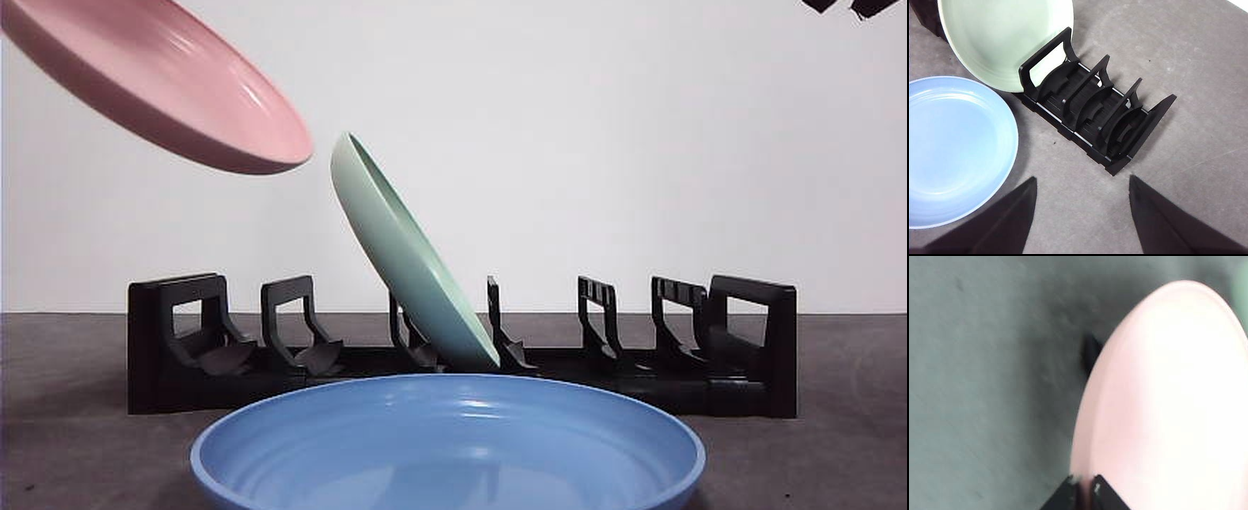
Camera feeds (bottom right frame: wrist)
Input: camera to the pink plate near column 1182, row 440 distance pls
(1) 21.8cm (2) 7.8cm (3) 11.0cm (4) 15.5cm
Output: (1) 21.8cm
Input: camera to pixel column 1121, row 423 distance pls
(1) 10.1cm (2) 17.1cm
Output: (2) 17.1cm
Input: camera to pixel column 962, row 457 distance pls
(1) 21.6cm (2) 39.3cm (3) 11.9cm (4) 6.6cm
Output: (2) 39.3cm
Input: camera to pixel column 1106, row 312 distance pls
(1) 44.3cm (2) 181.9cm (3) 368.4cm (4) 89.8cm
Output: (1) 44.3cm
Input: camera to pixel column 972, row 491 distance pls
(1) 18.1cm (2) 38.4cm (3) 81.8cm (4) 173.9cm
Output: (2) 38.4cm
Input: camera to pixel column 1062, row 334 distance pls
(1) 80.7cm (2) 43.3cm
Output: (2) 43.3cm
